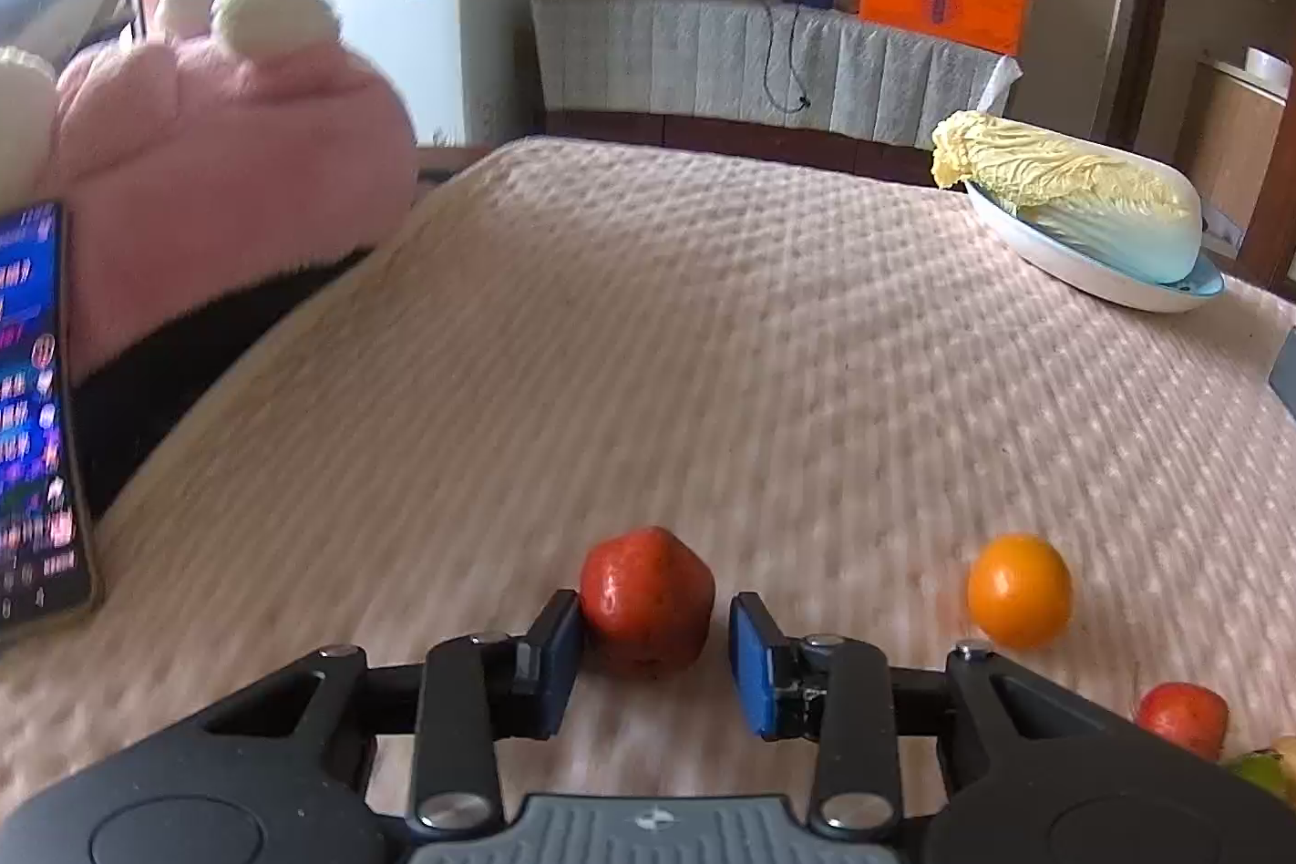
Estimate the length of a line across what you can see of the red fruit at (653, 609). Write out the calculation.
Real span ≈ 3.3 cm
Edge pixels: (627, 532), (674, 672)
Span in pixels = √((674 - 627)² + (672 - 532)²) = 148 px
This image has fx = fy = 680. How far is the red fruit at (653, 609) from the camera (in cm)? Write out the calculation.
Depth = focal length × real span / span in pixels = 680 × 3.3 / 148 = 15.2 cm
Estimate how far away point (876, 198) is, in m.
0.426
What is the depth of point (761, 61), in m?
1.453
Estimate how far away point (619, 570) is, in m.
0.143
